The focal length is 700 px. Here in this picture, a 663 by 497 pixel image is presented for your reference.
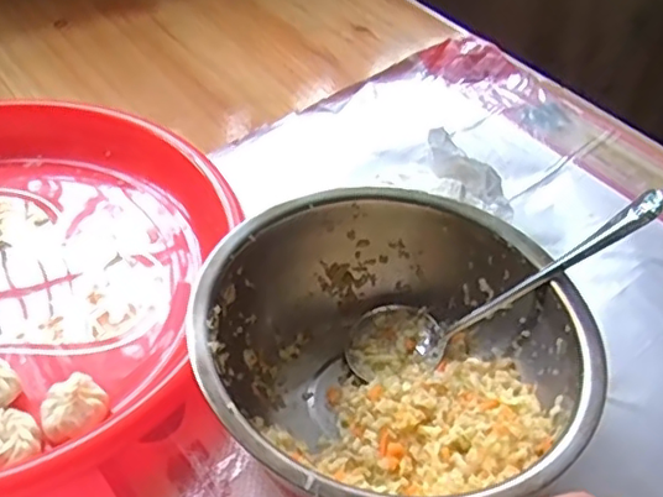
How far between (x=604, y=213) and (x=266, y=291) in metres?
0.258

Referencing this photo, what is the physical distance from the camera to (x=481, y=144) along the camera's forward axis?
1.803 feet

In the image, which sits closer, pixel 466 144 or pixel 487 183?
pixel 487 183

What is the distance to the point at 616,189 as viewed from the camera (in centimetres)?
52.5

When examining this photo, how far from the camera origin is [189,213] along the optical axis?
0.450 m

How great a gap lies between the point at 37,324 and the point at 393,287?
208mm

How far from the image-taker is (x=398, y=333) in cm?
40.2

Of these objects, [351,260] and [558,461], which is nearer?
[558,461]

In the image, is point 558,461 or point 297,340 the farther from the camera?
point 297,340

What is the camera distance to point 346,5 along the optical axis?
2.338 ft

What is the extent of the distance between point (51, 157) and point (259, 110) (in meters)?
0.166

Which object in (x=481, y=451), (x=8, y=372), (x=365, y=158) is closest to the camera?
(x=481, y=451)

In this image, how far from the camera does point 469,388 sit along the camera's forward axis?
1.174ft

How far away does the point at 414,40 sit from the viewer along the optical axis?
671 mm

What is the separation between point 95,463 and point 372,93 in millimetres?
380

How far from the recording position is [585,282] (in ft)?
1.527

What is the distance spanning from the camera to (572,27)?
1288mm

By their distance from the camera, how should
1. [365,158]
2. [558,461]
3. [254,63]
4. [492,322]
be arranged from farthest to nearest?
[254,63] → [365,158] → [492,322] → [558,461]

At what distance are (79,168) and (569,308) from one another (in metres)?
0.344

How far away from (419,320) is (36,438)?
21.2 centimetres

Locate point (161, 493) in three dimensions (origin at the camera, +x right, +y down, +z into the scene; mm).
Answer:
(-82, 118, 332)

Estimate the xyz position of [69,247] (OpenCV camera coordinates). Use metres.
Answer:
(-0.168, 0.000, 0.441)

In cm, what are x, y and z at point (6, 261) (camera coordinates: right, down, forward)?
(-20.3, 0.8, 42.9)
